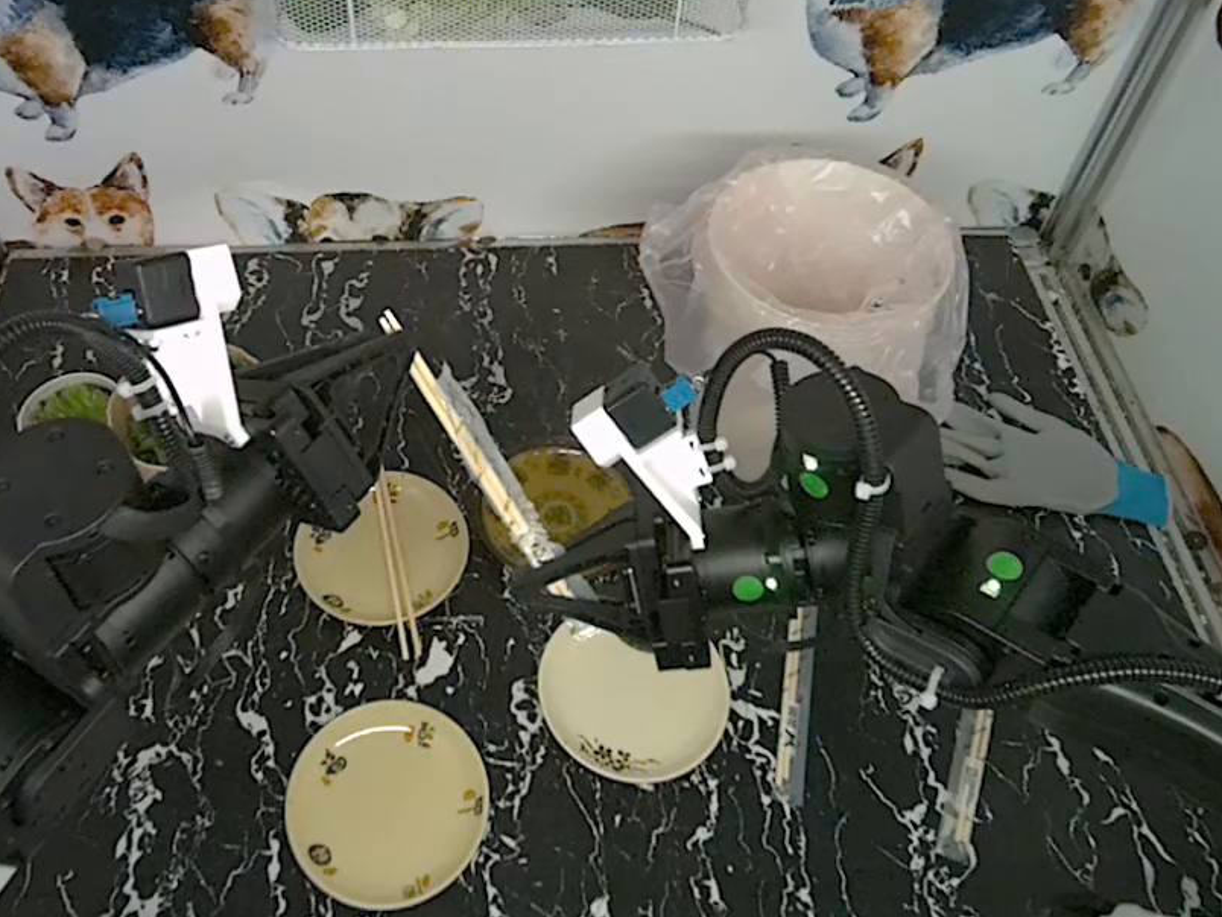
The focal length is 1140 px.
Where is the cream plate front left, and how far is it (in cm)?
(383, 794), 85.7 cm
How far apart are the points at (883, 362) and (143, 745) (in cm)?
64.1
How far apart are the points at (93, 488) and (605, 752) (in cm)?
58.2
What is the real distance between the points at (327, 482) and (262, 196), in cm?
77.1
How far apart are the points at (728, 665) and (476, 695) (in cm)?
20.8
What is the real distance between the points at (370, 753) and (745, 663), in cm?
31.3
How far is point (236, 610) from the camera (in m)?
0.97
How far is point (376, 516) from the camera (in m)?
1.00
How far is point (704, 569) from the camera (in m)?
0.58
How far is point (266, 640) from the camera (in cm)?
95.5
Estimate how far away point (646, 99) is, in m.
1.16
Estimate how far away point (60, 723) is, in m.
0.45
